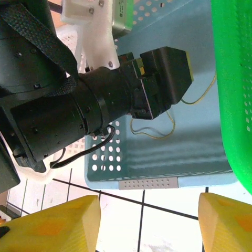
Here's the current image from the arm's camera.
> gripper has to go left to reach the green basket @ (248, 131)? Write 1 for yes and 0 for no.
0
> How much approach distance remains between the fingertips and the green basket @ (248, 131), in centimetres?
8.3 cm
